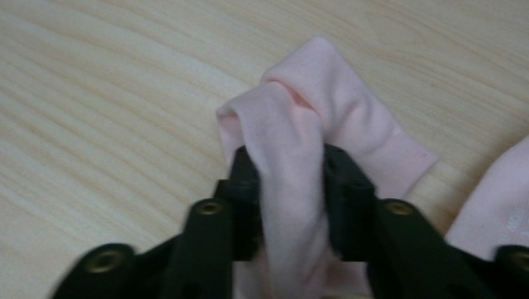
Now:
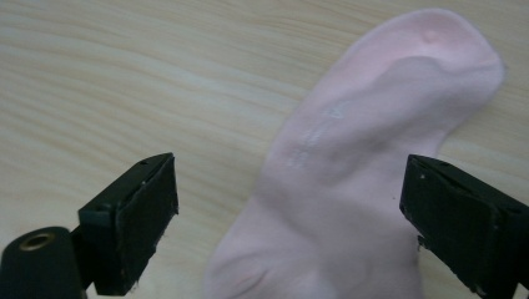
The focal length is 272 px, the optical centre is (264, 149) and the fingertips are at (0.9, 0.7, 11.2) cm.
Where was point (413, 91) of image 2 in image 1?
out of view
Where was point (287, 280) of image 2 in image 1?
out of view
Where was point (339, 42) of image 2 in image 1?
[501, 109]
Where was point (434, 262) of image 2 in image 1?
out of view
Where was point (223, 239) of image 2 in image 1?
out of view
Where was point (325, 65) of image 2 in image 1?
[480, 137]
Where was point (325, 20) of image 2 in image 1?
[481, 74]
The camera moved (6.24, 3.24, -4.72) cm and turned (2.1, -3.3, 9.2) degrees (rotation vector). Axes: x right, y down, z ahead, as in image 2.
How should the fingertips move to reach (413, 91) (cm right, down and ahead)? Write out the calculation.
In image 1: out of view, so can't triangulate
Estimated depth ≈ 14.6 cm
Right of the camera = (x - centre x) × depth / focal length = (413 - 264) × 14.6 / 272 = 8.0 cm
Down from the camera = (y - centre y) × depth / focal length = (91 - 149) × 14.6 / 272 = -3.1 cm
Offset = (right, down, depth) - fingertips = (8.0, -3.1, 14.6) - (0.9, 0.7, 11.2) = (7.1, -3.8, 3.4) cm
Would closing now pinch that exact spot? no
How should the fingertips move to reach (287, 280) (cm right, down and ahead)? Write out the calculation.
In image 1: out of view, so can't triangulate
Estimated depth ≈ 13.2 cm
Right of the camera = (x - centre x) × depth / focal length = (287 - 264) × 13.2 / 272 = 1.1 cm
Down from the camera = (y - centre y) × depth / focal length = (280 - 149) × 13.2 / 272 = 6.4 cm
Offset = (right, down, depth) - fingertips = (1.1, 6.4, 13.2) - (0.9, 0.7, 11.2) = (0.2, 5.7, 2.0) cm
Would closing now pinch that exact spot? no
